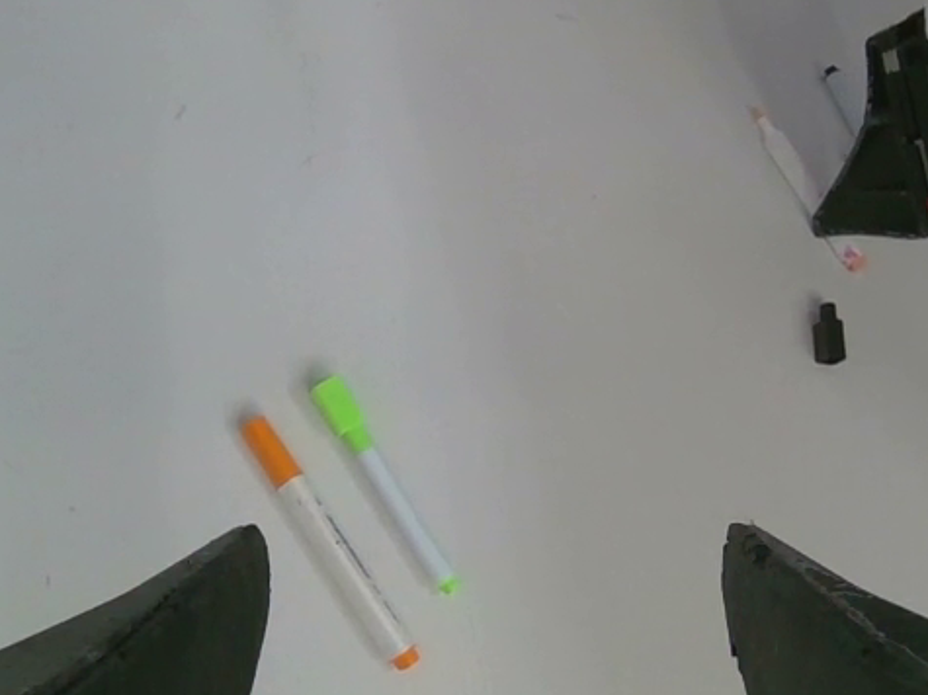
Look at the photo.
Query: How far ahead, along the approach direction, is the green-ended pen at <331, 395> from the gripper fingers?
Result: I'd say 16.5 cm.
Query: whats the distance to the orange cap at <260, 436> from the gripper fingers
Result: Estimated at 22.9 cm.
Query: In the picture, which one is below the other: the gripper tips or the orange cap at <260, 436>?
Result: The gripper tips appear below the orange cap at <260, 436> in the picture.
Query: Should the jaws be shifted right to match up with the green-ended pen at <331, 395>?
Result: No.
